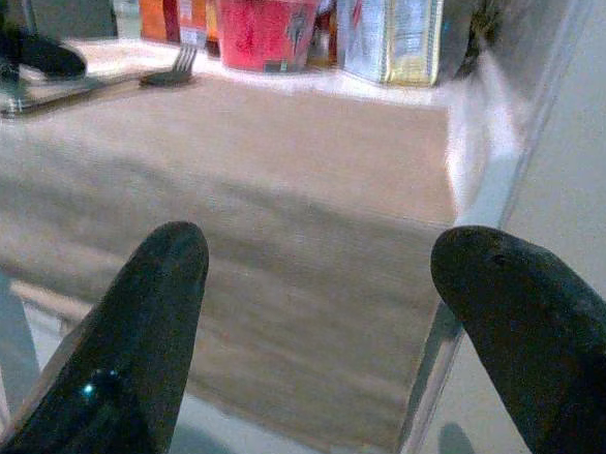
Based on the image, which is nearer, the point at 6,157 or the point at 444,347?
the point at 444,347

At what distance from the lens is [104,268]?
0.880 feet

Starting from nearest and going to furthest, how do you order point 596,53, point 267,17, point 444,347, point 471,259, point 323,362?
point 471,259
point 596,53
point 444,347
point 323,362
point 267,17

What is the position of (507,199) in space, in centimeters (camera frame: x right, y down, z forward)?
(7.8, -1.1, 16.1)

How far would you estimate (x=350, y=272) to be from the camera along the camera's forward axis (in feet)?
0.64

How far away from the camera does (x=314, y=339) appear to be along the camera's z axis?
0.737 feet

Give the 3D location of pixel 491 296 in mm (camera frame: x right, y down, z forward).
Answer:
(37, 14, 82)

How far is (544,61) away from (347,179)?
88 mm

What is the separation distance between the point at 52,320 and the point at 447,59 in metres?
0.52

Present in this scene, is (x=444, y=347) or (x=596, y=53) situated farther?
(x=444, y=347)

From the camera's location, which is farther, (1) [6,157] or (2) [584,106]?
(1) [6,157]

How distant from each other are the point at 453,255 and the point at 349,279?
0.338 ft

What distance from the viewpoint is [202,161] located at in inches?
8.13

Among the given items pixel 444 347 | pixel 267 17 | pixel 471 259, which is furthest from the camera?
pixel 267 17

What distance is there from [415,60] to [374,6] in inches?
2.99

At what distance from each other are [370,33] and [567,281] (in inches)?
18.01

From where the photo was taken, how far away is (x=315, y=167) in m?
0.20

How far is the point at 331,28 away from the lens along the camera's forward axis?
1.840 feet

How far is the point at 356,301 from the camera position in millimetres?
201

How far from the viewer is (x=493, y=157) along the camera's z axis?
0.16 meters

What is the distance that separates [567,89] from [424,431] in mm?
185

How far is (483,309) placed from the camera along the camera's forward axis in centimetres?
8.6

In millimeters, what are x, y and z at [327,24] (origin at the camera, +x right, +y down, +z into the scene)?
(33, -277, 561)
